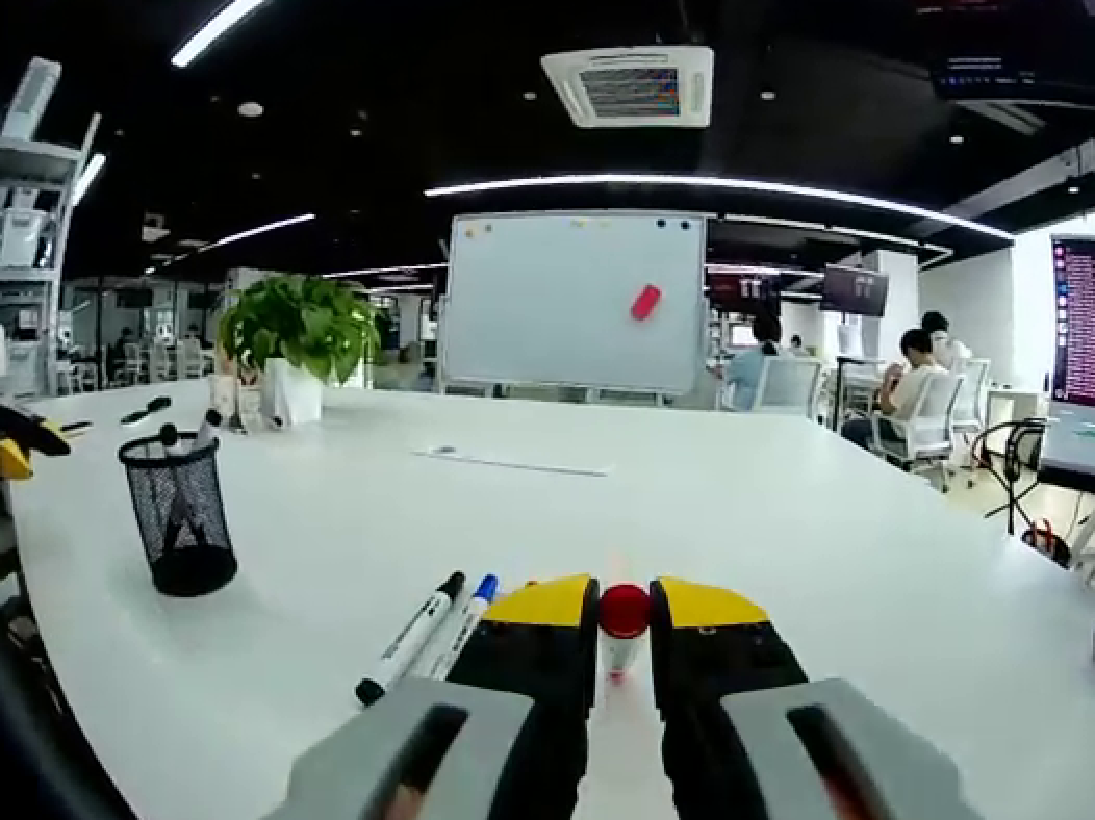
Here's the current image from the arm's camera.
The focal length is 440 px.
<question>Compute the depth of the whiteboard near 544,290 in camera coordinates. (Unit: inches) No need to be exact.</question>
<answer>57 in</answer>
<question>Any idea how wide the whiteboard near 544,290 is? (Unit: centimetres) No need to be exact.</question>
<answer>59 cm</answer>
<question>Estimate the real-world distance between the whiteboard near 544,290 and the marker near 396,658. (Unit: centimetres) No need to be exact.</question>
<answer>136 cm</answer>
